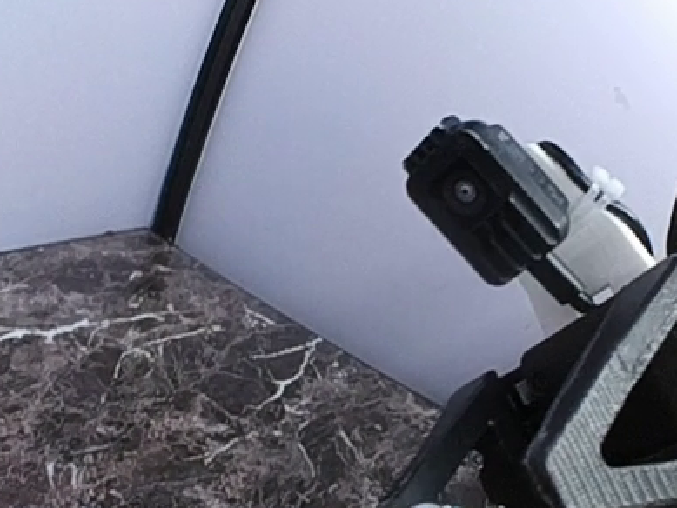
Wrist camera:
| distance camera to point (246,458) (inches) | 18.2 |
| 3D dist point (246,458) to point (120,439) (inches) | 4.0 |
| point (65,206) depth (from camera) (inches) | 27.4 |
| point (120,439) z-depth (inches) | 16.8 |
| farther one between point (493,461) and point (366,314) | point (366,314) |
